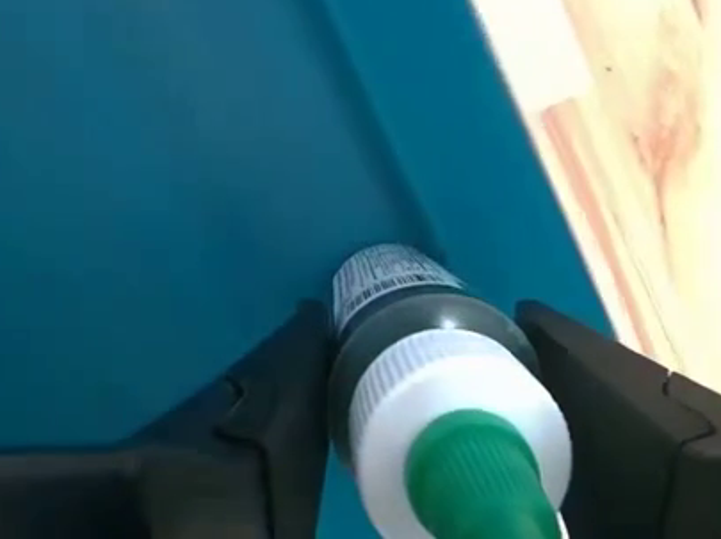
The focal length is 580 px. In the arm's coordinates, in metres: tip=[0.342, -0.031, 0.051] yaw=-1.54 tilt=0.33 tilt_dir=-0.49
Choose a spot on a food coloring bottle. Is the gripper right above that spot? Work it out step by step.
Food coloring bottle: at (405, 299)
Where the gripper would land: (426, 320)
Offset right in the picture ≈ -0.009 m
Offset up in the picture ≈ 0.008 m
Picture right, in the arm's axes = (cos(yaw), sin(yaw)) = (cos(-1.54), sin(-1.54)) = (0.031, -1.000)
Picture up, in the arm's axes = (-sin(yaw), cos(yaw)) = (1.000, 0.031)
Move = offset right × picture right + offset up × picture up = -0.009 × (0.031, -1.000) + 0.008 × (1.000, 0.031) = (0.008, 0.009) m
New position = tip + move = (0.342, -0.031) + (0.008, 0.009) = (0.350, -0.022) m
Length of the move = √(0.008² + 0.009²) = 0.012 m
Lined up (within 0.02 m)? 0.012 < 0.02, so yes
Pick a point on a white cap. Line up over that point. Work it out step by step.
White cap: at (401, 402)
Where the gripper would land: (426, 320)
Offset right in the picture ≈ -0.013 m
Offset up in the picture ≈ -0.002 m
Picture right, in the arm's axes = (cos(yaw), sin(yaw)) = (cos(-1.54), sin(-1.54)) = (0.031, -1.000)
Picture up, in the arm's axes = (-sin(yaw), cos(yaw)) = (1.000, 0.031)
Move = offset right × picture right + offset up × picture up = -0.013 × (0.031, -1.000) + (-0.002) × (1.000, 0.031) = (-0.002, 0.013) m
New position = tip + move = (0.342, -0.031) + (-0.002, 0.013) = (0.340, -0.018) m
Length of the move = √((-0.002)² + 0.013²) = 0.013 m
Lined up before the move (within 0.02 m)? 0.013 < 0.02, so yes
